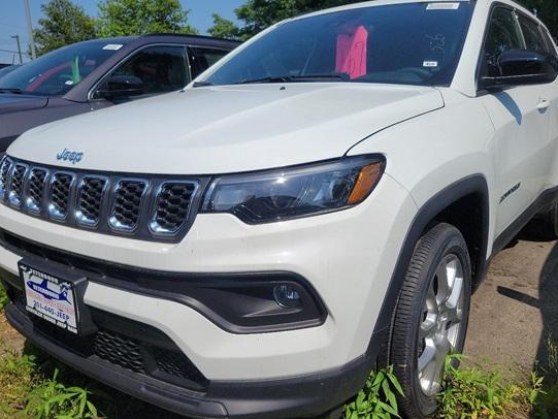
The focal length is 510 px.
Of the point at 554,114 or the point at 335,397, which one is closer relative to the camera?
the point at 335,397

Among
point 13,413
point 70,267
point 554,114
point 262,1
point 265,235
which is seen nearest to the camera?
point 265,235

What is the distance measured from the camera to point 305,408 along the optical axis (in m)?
1.58

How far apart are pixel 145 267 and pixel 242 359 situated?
41 centimetres

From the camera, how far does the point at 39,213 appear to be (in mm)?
2005

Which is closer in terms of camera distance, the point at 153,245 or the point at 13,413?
the point at 153,245

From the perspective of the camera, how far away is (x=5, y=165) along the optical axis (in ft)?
7.76

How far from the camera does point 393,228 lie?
164cm

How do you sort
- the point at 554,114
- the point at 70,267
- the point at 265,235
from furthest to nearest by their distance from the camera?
the point at 554,114 → the point at 70,267 → the point at 265,235

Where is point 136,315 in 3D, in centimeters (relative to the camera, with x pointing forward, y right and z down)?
(161, -45, 34)

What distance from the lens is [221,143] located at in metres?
1.63

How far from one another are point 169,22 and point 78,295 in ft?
94.1

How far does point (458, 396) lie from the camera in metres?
2.18

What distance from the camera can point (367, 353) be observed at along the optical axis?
5.40 ft

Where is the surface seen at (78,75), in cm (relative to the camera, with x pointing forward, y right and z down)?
(431, -169, -112)

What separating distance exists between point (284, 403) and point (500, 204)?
1.63m

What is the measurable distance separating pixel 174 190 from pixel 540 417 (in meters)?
1.77

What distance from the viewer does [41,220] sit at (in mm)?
1982

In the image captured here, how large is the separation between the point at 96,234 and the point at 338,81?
1.48 m

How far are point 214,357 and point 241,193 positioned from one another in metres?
0.50

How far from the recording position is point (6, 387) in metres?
2.44

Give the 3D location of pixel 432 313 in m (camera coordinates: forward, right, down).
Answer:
(2.11, 0.64, 0.43)

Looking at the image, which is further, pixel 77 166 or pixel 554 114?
pixel 554 114
